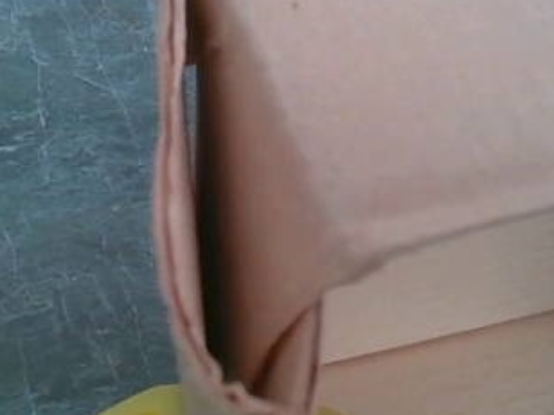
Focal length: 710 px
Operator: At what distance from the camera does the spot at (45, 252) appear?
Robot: Somewhere near 0.144 m.
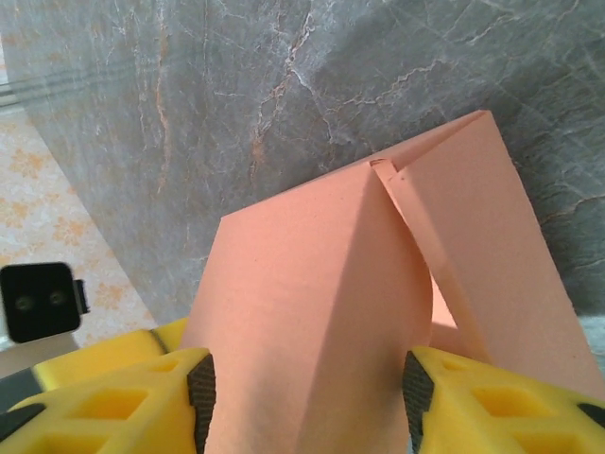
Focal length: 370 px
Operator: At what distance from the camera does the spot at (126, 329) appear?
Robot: Somewhere near 0.707 m.
